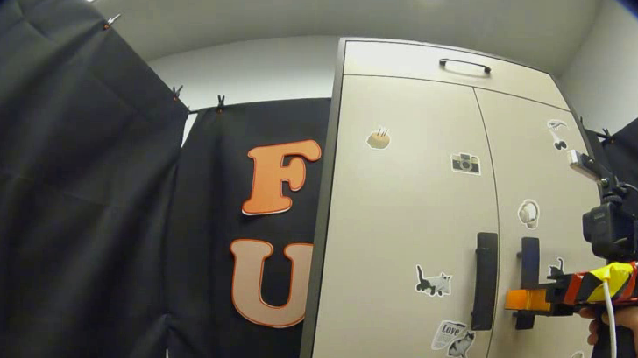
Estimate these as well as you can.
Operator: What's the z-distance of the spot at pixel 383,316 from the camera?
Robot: About 32.9 cm from the camera.
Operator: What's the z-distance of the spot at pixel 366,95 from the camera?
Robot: About 49.4 cm from the camera.
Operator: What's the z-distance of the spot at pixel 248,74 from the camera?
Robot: About 193.7 cm from the camera.
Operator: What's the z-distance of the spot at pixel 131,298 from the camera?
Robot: About 68.2 cm from the camera.
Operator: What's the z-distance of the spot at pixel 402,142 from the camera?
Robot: About 43.8 cm from the camera.
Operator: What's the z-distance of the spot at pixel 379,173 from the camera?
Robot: About 41.8 cm from the camera.
